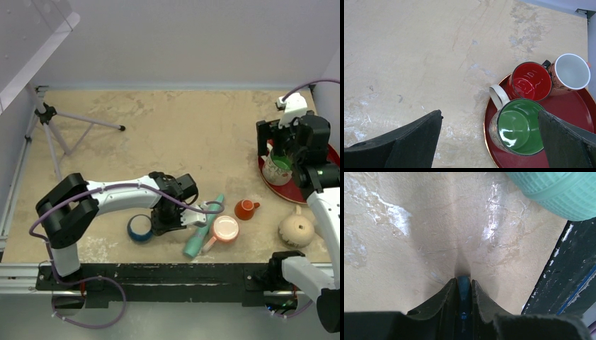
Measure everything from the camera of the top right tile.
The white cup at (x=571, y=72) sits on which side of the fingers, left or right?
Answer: right
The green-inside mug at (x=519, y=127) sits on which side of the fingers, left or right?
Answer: right
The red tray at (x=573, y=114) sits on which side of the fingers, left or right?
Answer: right
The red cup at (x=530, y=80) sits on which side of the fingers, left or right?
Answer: right
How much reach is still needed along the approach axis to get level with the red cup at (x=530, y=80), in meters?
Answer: about 0.225 meters
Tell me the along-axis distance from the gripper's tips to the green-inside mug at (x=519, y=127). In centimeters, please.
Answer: about 12.6 centimeters
